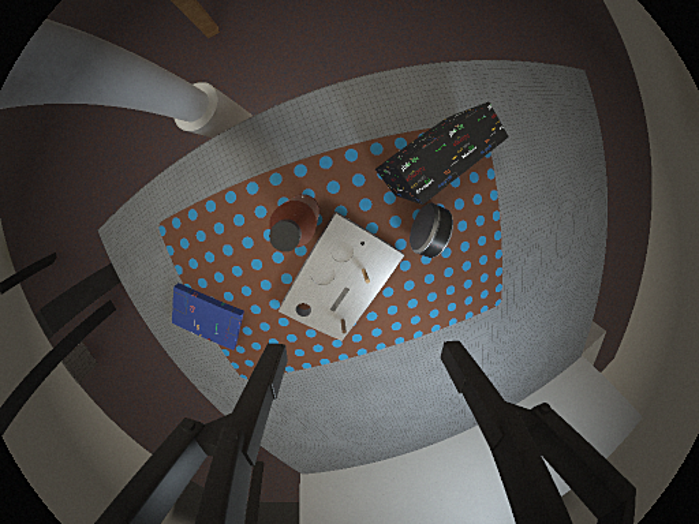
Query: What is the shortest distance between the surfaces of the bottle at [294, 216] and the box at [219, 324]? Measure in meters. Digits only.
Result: 0.201
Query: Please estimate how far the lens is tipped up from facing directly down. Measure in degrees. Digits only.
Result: 21
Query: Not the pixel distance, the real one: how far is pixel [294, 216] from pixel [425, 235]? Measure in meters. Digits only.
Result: 0.201
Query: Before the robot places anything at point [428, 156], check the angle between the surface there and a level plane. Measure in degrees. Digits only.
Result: 1
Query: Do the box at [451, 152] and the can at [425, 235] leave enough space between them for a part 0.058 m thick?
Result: No
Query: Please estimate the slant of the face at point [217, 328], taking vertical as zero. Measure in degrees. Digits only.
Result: 90
